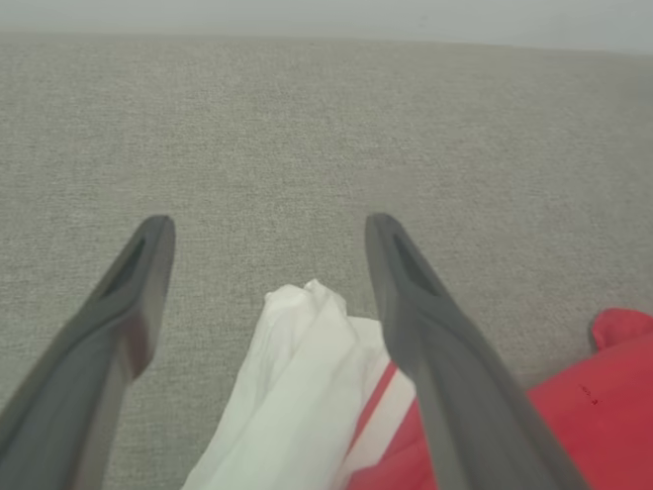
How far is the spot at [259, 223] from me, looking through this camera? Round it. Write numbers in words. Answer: twenty-five centimetres
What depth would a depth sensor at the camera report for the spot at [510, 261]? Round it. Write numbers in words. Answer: twenty-six centimetres
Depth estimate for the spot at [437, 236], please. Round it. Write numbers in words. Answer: twenty-six centimetres
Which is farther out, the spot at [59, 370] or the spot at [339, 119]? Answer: the spot at [339, 119]
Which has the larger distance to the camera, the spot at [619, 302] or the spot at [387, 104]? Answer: the spot at [387, 104]
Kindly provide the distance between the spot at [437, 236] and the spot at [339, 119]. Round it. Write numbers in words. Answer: eleven centimetres
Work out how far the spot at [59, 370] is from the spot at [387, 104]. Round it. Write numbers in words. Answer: thirty centimetres
